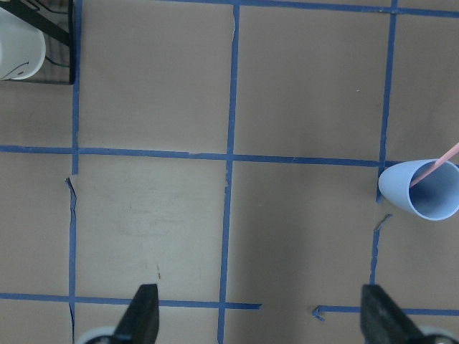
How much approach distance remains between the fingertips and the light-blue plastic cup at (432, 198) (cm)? 31.9 centimetres in the pointing direction.
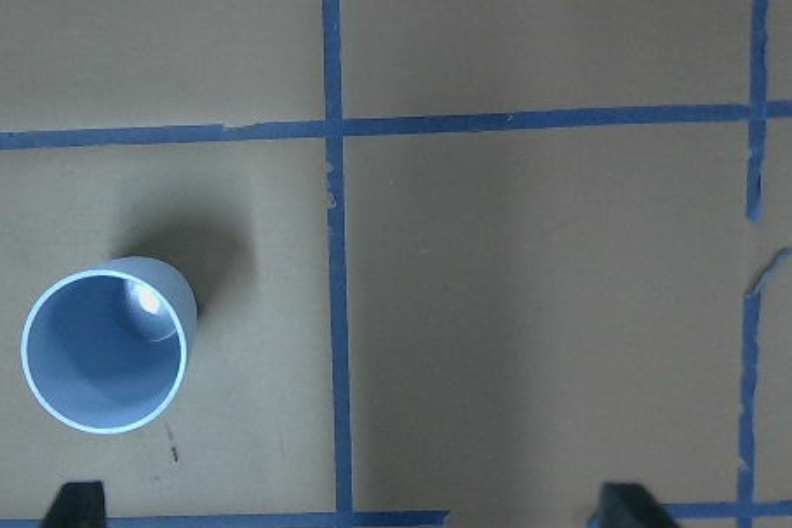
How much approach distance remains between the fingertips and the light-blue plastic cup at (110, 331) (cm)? 31.2 centimetres in the pointing direction.
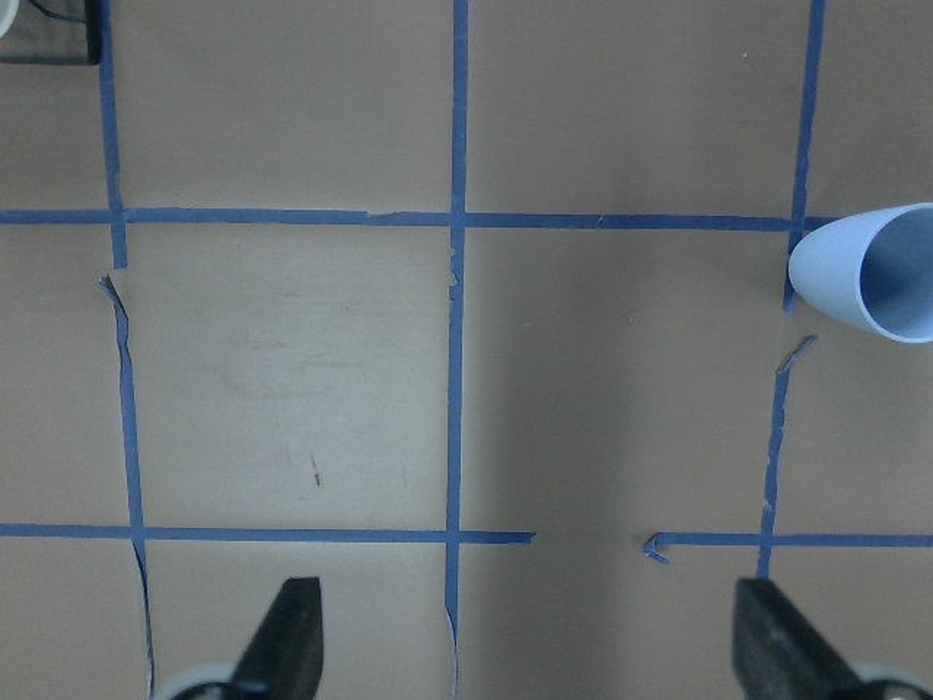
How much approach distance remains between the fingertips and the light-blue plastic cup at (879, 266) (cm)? 32.1 centimetres in the pointing direction.
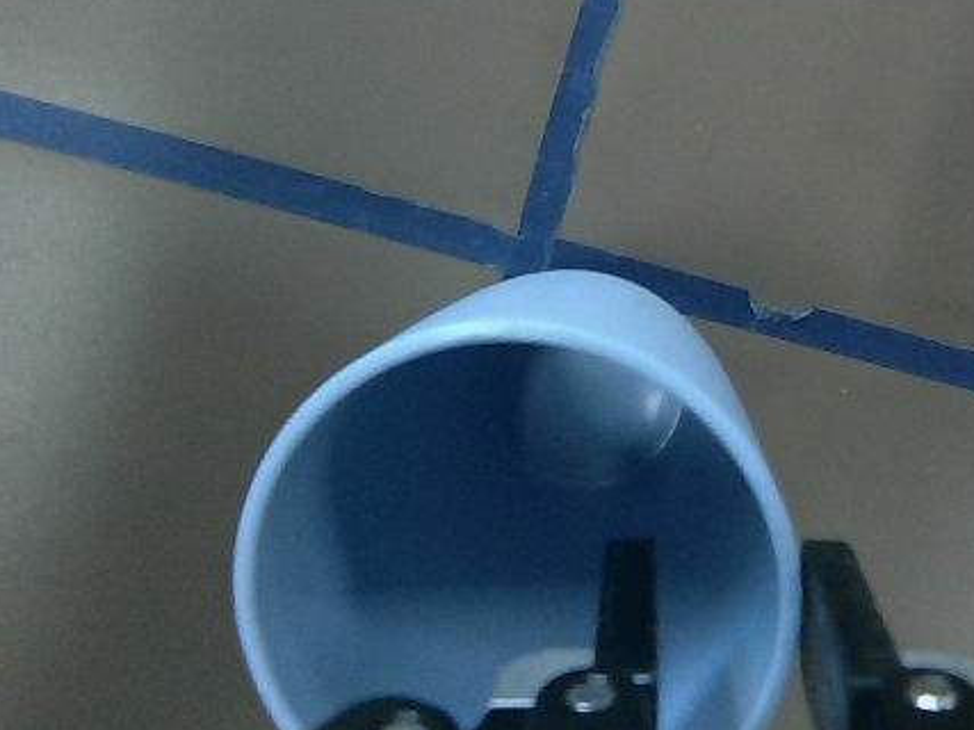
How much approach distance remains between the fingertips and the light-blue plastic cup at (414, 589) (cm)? 1.7 centimetres in the pointing direction.
